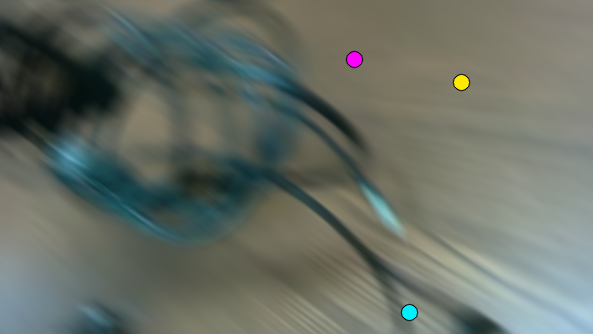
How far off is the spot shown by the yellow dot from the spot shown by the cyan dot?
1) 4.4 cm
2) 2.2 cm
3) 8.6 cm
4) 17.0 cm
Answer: 4)
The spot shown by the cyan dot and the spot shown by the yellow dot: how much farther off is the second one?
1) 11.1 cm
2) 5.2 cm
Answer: 2)
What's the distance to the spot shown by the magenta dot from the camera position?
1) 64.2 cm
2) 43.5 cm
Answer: 2)
